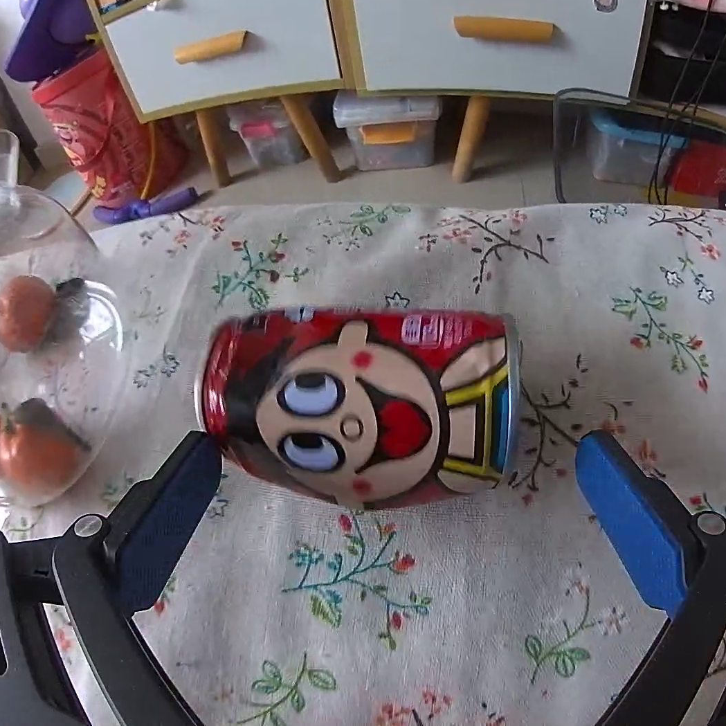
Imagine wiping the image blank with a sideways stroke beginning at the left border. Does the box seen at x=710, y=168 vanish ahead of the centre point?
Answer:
No.
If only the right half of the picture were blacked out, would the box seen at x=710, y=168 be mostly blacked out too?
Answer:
Yes.
